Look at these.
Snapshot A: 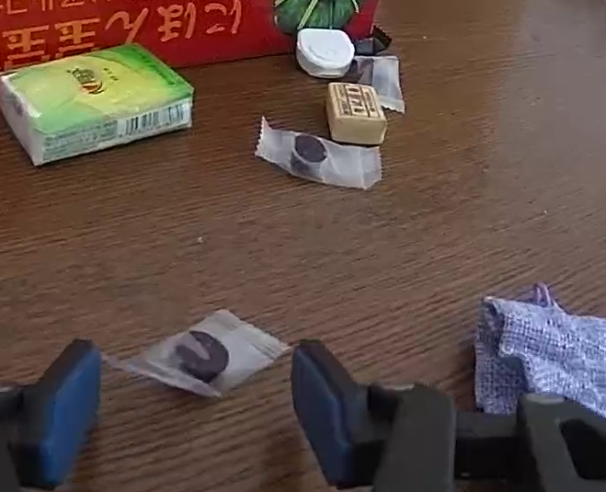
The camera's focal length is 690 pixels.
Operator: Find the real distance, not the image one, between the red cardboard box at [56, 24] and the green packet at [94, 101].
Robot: 1.9 inches
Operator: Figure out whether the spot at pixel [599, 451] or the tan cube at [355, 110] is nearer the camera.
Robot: the spot at pixel [599, 451]
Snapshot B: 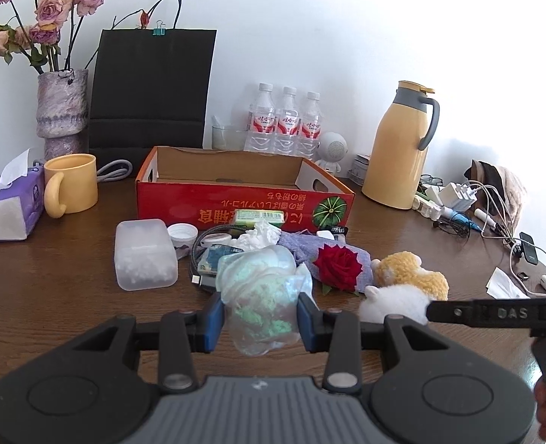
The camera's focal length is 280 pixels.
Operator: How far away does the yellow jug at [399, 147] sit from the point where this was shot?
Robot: 23.9 inches
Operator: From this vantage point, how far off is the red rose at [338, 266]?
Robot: 12.3 inches
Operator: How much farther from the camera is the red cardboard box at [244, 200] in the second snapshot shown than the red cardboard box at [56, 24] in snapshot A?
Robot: 5.2 inches
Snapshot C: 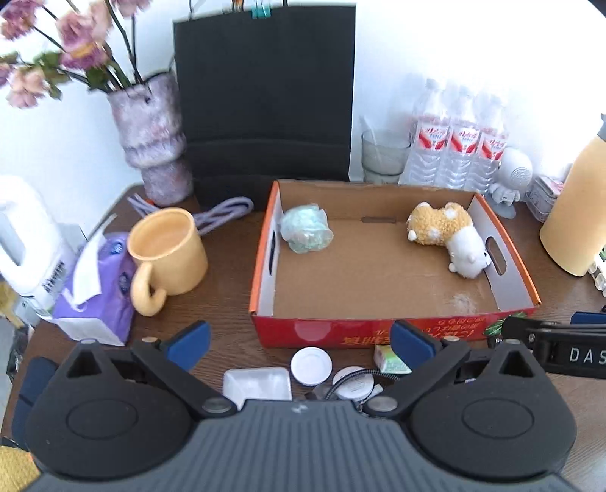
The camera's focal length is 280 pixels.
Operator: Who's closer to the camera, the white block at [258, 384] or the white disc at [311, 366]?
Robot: the white block
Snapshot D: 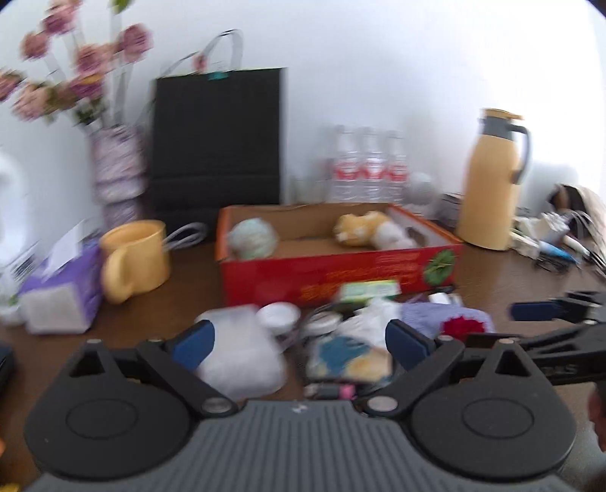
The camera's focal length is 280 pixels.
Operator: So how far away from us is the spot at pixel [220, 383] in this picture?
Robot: 7.8 inches
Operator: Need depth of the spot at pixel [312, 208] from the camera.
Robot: 20.8 inches
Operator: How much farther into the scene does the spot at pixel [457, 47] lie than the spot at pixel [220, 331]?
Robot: 12.2 inches
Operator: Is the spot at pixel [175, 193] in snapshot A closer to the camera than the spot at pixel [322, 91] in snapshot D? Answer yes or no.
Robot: yes
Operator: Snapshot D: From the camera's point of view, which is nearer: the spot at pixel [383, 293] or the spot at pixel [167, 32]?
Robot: the spot at pixel [383, 293]
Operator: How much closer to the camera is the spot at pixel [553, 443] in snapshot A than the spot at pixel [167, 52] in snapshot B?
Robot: 15.1 inches
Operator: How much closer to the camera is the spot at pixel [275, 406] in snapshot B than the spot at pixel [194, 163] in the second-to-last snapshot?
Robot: 14.9 inches
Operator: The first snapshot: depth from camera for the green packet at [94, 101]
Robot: 9.5 inches
